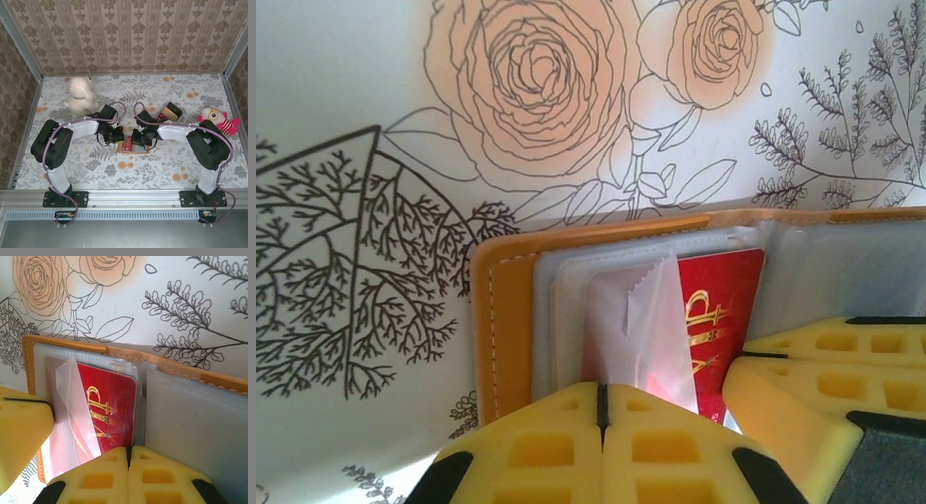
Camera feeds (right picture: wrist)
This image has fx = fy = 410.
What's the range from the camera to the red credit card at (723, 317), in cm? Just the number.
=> 11.1
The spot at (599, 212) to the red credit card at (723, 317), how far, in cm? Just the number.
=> 4.8
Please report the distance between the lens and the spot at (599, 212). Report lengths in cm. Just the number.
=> 8.8
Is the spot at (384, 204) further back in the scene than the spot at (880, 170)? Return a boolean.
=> False
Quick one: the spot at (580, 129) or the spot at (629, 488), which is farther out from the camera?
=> spot at (580, 129)
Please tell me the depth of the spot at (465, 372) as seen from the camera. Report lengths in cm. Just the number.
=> 8.5
